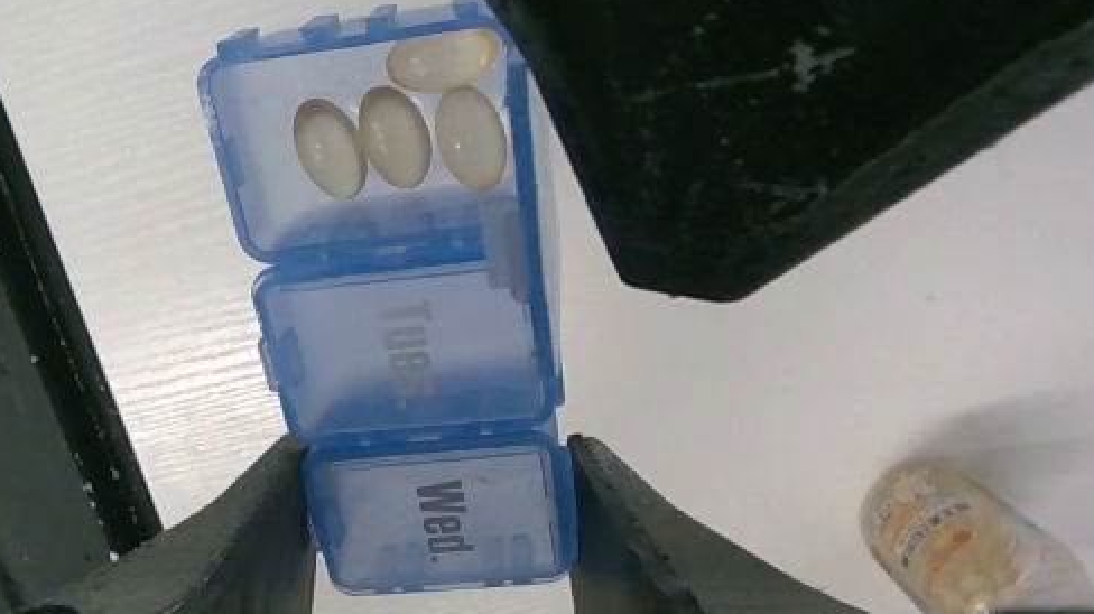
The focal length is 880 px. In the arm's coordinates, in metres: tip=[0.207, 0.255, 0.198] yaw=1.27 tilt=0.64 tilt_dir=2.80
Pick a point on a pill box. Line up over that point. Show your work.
Pill box: pixel (458, 512)
Spot straight below the gripper: (444, 449)
Gap right in the picture ≈ 0.002 m
Gap up in the picture ≈ -0.002 m
Picture right, in the arm's axes = (cos(yaw), sin(yaw)) = (cos(1.27), sin(1.27)) = (0.296, 0.955)
Picture up, in the arm's axes = (-sin(yaw), cos(yaw)) = (-0.955, 0.296)
Move = gap right * picture right + gap up * picture up = 0.002 * (0.296, 0.955) + (-0.002) * (-0.955, 0.296) = (0.003, 0.001) m
New position = tip + move = (0.207, 0.255) + (0.003, 0.001) = (0.210, 0.256) m
Length of the move = sqrt(0.003^2 + 0.001^2) = 0.003 m
Lined up before the move (within 0.02 m)? 0.003 < 0.02, so yes
